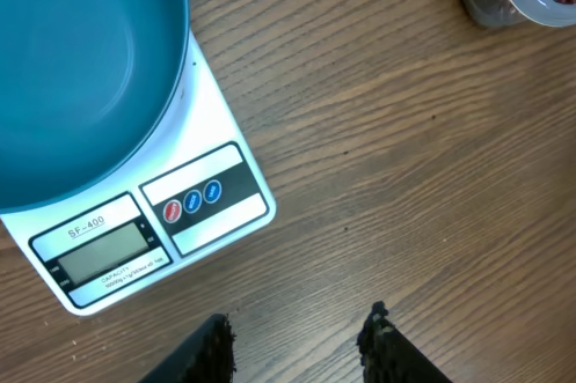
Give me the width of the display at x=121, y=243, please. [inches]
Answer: 0.8 inches
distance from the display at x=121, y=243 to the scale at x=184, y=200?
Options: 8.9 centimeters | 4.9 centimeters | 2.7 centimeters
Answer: 4.9 centimeters
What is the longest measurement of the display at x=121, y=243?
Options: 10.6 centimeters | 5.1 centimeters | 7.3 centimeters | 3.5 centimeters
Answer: 5.1 centimeters
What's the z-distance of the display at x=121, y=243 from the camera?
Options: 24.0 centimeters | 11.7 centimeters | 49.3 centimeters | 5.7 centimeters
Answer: 24.0 centimeters
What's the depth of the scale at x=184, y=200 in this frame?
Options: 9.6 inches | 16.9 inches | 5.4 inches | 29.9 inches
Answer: 9.6 inches
